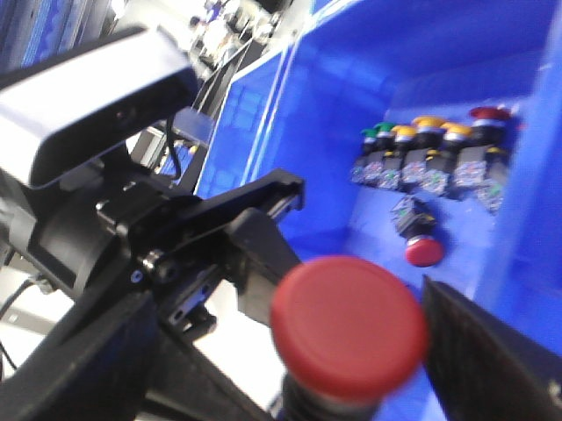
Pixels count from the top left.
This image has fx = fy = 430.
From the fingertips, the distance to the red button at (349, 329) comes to 1.9 cm.
